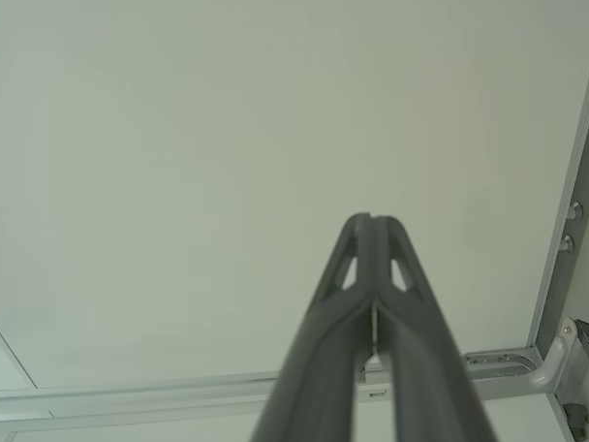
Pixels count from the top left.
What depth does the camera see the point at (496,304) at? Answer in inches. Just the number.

39.5

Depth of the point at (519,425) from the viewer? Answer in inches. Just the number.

36.4

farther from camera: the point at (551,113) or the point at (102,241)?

point at (102,241)

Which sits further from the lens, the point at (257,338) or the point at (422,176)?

point at (257,338)

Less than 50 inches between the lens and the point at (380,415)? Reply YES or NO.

YES.

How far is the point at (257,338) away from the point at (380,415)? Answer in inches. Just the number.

12.1

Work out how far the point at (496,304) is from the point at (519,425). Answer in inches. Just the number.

9.4

